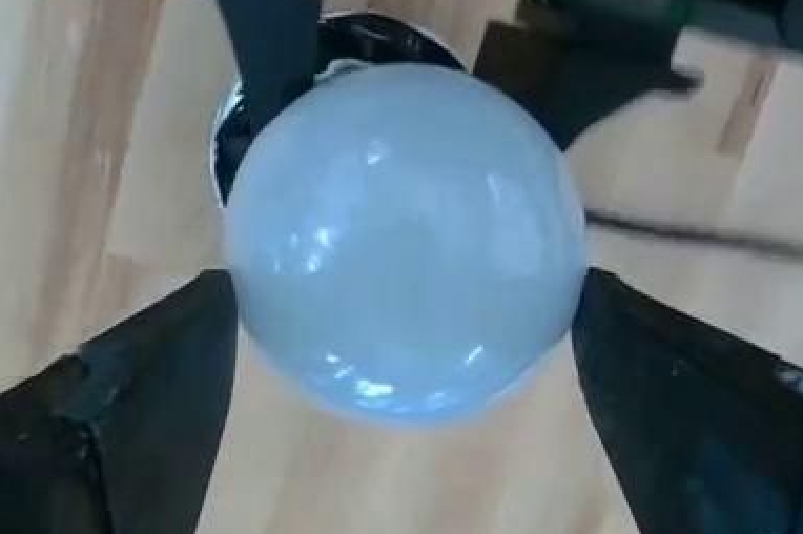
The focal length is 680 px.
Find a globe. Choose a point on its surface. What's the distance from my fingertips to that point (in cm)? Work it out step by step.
Where the fingertips would meet: at (408, 300), depth ≈ 10.9 cm
Globe: at (402, 234), depth ≈ 9.5 cm
Forward = object depth - fingertip depth = 9.5 - 10.9 = -1.4 cm
Right of the fingertips ≈ -0.2 cm
Down from the fingertips ≈ -1.2 cm
Total distance = sqrt(forward^2 + right^2 + down^2) = sqrt((-1.4)^2 + (-0.2)^2 + (-1.2)^2) = 1.9 cm
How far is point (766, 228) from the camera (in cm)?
24.4
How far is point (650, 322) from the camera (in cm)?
8.4
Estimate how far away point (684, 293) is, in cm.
24.5
